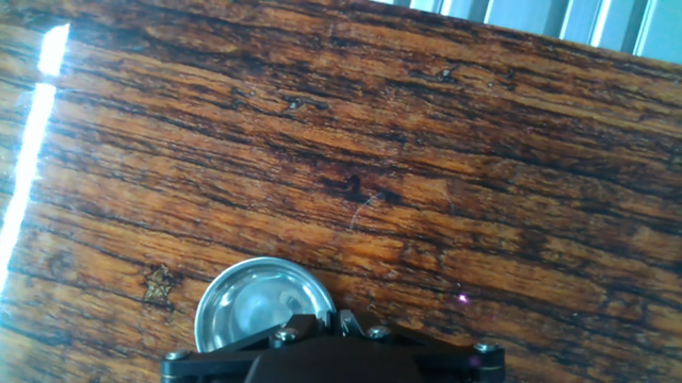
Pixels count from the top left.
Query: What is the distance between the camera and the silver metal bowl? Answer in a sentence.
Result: The silver metal bowl lies at roughly 9.6 inches from the camera.
